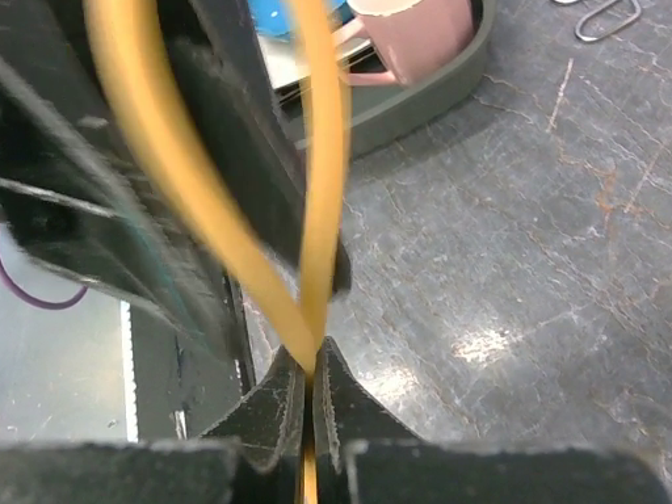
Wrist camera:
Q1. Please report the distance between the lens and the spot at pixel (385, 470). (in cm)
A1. 3.2 centimetres

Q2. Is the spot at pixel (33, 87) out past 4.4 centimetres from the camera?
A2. Yes

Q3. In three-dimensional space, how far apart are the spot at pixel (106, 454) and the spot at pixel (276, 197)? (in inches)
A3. 3.6 inches

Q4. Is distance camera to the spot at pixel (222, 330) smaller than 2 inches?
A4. No

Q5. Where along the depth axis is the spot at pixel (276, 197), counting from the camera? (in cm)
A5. 12.0 centimetres

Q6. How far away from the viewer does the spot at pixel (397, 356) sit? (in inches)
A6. 15.0 inches

